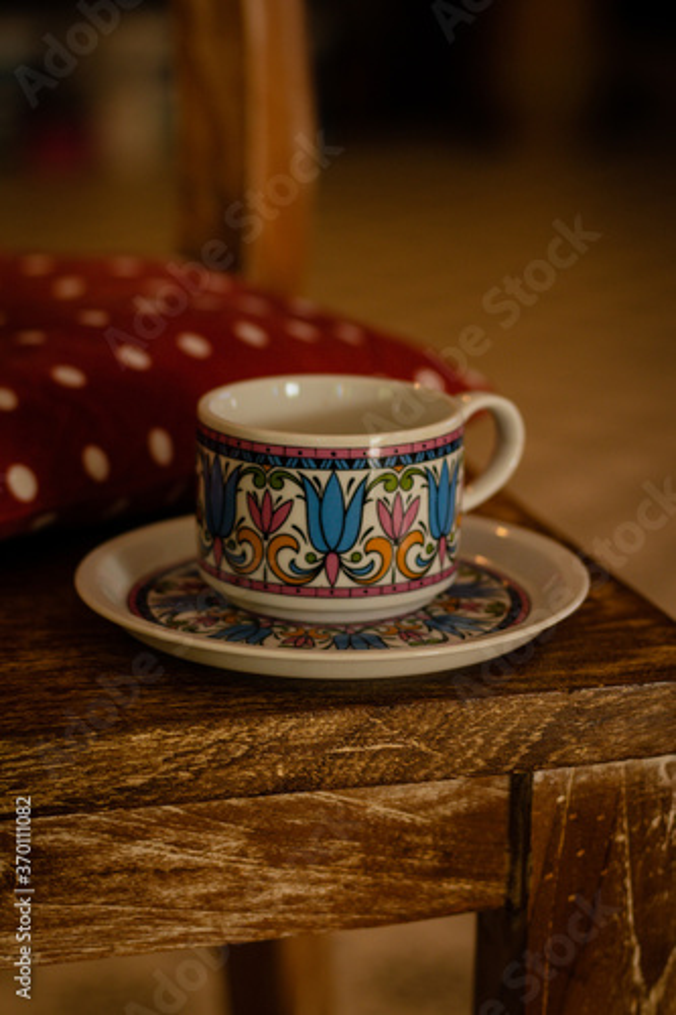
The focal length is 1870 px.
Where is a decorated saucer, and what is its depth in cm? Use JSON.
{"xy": [396, 646], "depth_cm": 54.0}
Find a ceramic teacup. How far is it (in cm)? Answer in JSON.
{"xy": [340, 494], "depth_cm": 54.4}
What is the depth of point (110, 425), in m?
0.68
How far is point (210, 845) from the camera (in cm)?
52.0
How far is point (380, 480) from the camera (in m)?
0.55
